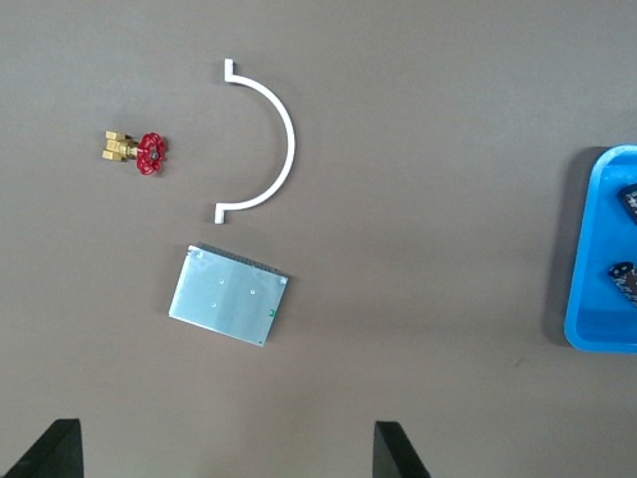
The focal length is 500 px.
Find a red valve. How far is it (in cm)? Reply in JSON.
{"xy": [154, 146], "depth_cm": 59.9}
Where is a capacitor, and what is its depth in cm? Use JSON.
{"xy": [636, 288], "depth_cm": 62.1}
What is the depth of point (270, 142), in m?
0.625
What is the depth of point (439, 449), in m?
0.708
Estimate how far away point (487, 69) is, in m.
0.599
